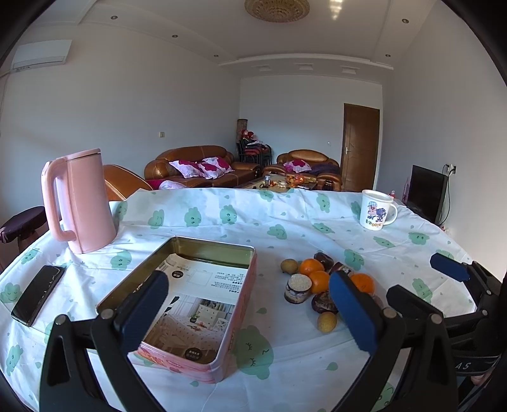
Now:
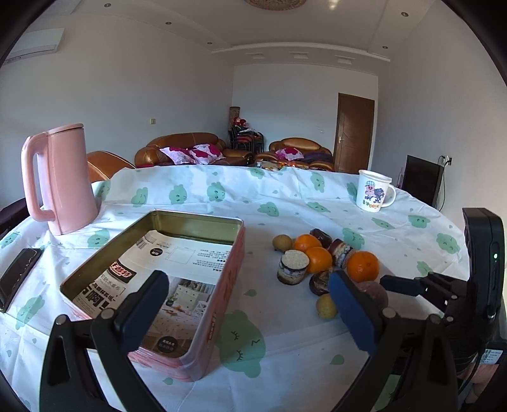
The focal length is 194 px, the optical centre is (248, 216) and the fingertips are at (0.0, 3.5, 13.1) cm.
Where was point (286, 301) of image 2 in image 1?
[291, 318]
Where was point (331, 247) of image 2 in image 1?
[332, 269]
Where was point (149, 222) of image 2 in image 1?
[170, 247]
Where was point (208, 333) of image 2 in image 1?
[229, 345]
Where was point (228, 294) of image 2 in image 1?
[243, 312]
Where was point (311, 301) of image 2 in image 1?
[312, 317]
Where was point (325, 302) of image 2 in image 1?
[324, 319]
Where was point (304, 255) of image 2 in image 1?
[307, 279]
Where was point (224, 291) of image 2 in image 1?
[240, 311]
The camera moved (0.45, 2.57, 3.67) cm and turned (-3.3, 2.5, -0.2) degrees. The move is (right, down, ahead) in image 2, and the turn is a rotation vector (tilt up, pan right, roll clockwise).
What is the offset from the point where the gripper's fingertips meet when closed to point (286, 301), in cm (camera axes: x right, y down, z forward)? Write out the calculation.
Same point in image 1: (291, 318)
Lens distortion: too large to triangulate
Depth ≈ 19.3 cm
Right of the camera ≈ 4.1 cm
Down from the camera ≈ 9.2 cm
From the fingertips = (right, down, depth) − fingertips = (4.1, 9.2, 19.3) − (0.0, 3.5, 13.1) = (4.1, 5.7, 6.2) cm
Would closing now pinch that exact spot? no
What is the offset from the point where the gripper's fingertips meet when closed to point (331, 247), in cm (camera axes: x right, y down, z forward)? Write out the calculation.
Same point in image 1: (332, 269)
Lens distortion: too large to triangulate
Depth ≈ 24.7 cm
Right of the camera ≈ 11.5 cm
Down from the camera ≈ 4.1 cm
From the fingertips = (right, down, depth) − fingertips = (11.5, 4.1, 24.7) − (0.0, 3.5, 13.1) = (11.5, 0.6, 11.6) cm
Would closing now pinch that exact spot? no
